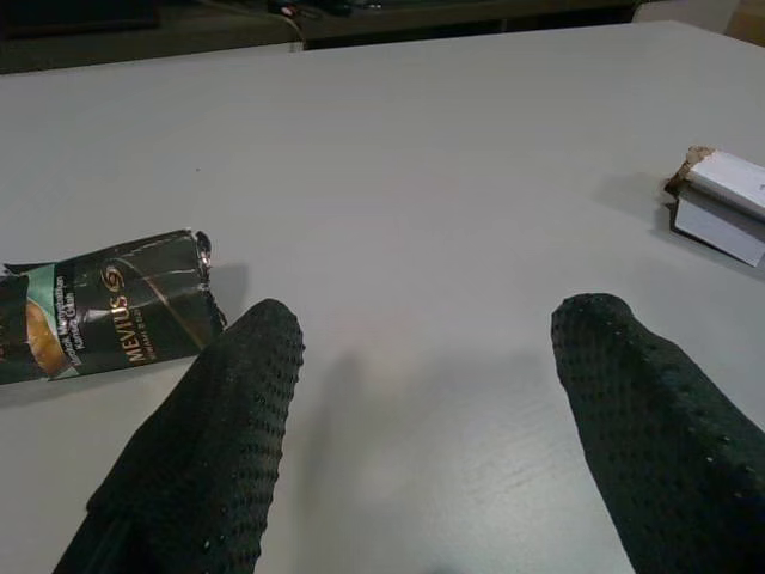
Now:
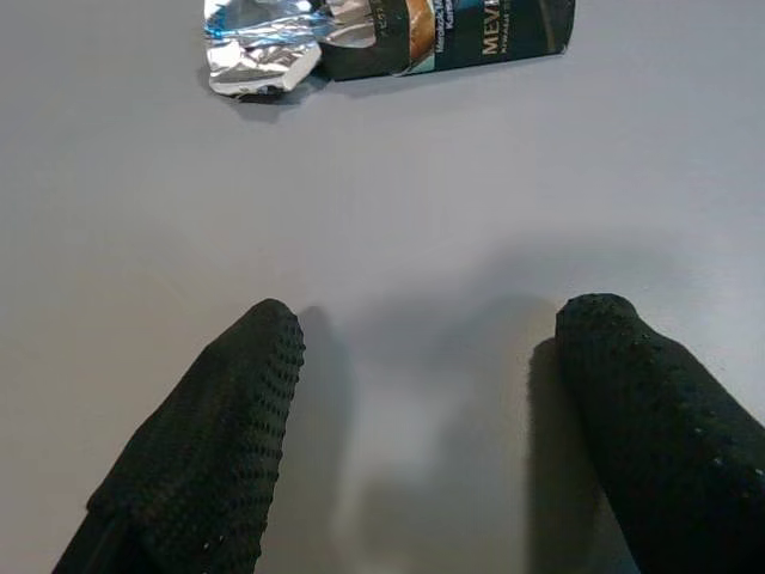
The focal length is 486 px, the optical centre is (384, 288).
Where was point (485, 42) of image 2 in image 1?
[129, 353]
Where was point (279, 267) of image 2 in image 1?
out of view
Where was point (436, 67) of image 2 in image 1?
[82, 373]
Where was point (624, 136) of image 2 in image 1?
hidden
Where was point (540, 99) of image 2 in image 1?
hidden
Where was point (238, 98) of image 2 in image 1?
out of view
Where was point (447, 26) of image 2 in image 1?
[78, 347]
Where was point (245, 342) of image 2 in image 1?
on the gripper
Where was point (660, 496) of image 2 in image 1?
on the gripper
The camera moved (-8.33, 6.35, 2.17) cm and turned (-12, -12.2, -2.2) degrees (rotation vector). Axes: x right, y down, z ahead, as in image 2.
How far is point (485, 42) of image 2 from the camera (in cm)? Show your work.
Same point in image 1: (129, 353)
Lens distortion: small
Corrected for the turn = (129, 353) rotated by (12, 12.2, 2.2) degrees = (250, 242)
Shift in x = 250 - 485 = -235 px
Pixels from centre = 250 - 384 = -134 px
Depth = (focal length · move right - pixels from centre · move ahead) / shift = (486 · (-8.33) - (-134) · 2.17) / (-235) = (-4048.38 - (-290.78)) / (-235) = -3757.6 / (-235) = 16.0 cm
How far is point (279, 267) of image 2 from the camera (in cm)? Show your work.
Same point in image 1: out of view, so can't triangulate
Estimated depth ≈ 12.2 cm
